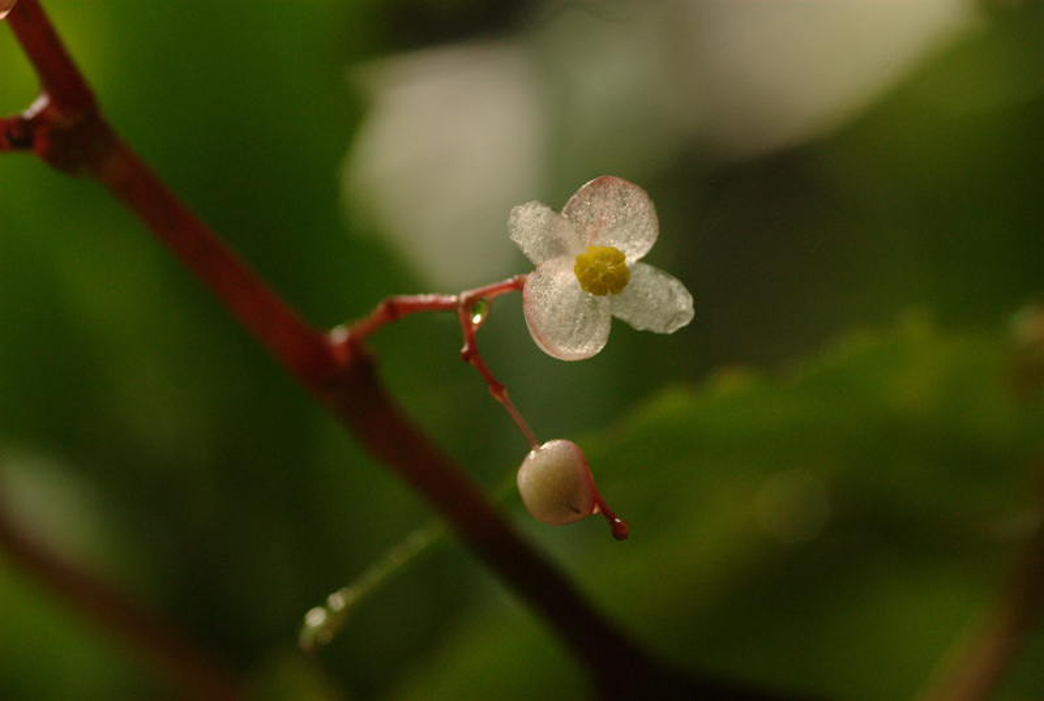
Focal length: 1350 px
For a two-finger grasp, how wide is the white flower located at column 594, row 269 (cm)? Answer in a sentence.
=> To grasp the white flower located at column 594, row 269, the gripper must open about 1.1 centimeters.
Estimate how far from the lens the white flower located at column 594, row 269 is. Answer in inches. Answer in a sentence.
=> The white flower located at column 594, row 269 has a depth from the camera of 3.9 inches.
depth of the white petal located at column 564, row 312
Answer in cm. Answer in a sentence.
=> The camera is separated from the white petal located at column 564, row 312 by 9.7 centimeters.
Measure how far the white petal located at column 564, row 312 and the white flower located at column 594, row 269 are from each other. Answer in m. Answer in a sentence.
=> Measured in 3D, the distance from the white petal located at column 564, row 312 to the white flower located at column 594, row 269 is 0.005 meters.
